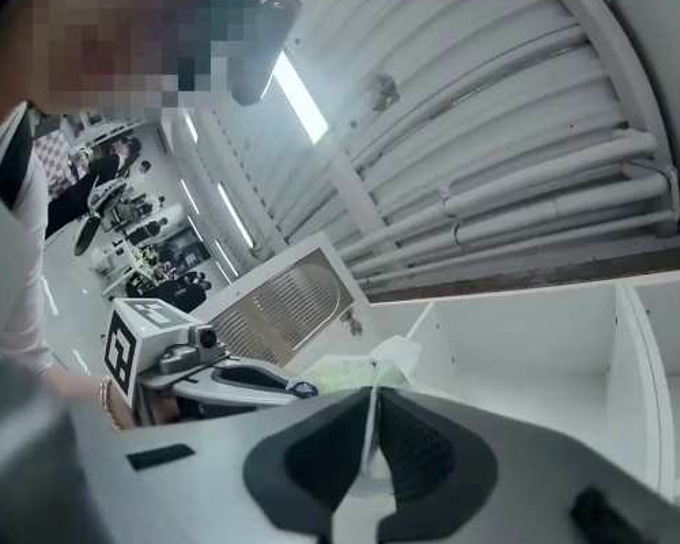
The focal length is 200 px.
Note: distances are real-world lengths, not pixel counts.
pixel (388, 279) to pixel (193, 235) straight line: 24.8 feet
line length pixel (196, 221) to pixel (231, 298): 23.6 feet
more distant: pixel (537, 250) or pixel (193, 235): pixel (193, 235)
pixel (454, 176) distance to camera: 3.7 feet
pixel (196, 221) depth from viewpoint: 19.8 feet
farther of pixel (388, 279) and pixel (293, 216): pixel (293, 216)
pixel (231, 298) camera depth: 1.7 feet
